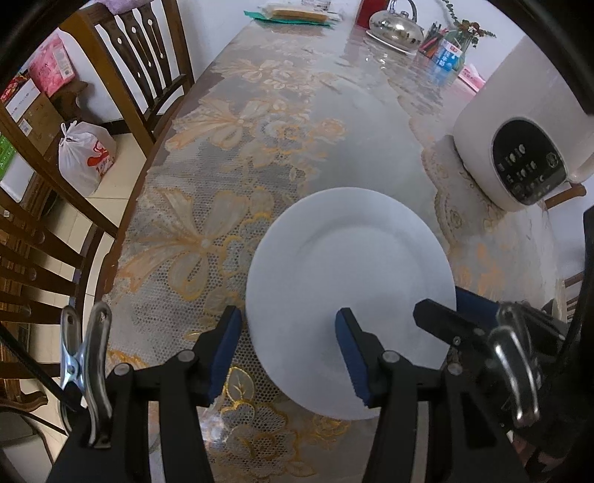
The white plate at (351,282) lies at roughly 14 cm from the camera.
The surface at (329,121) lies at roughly 19 cm from the camera.
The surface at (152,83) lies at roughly 44 cm from the camera.
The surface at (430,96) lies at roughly 27 cm from the camera.
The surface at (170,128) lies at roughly 17 cm from the camera.
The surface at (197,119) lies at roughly 17 cm from the camera.
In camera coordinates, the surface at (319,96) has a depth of 20 cm.
